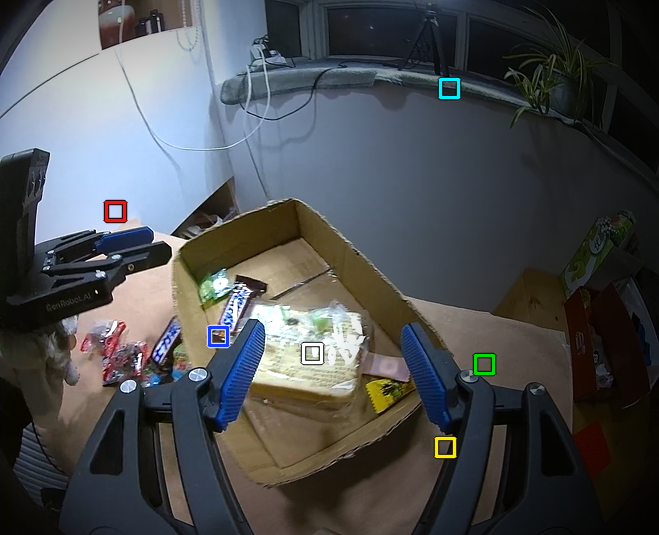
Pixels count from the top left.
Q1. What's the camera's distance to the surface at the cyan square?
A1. 385 millimetres.

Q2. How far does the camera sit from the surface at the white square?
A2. 192 millimetres.

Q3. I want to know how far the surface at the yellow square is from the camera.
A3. 159 millimetres.

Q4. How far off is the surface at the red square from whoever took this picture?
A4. 400 millimetres.

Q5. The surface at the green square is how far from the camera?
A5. 207 millimetres.

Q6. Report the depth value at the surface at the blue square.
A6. 226 millimetres.

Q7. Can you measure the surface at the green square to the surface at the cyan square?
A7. 493 millimetres.

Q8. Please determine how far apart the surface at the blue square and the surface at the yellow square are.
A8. 237 millimetres.

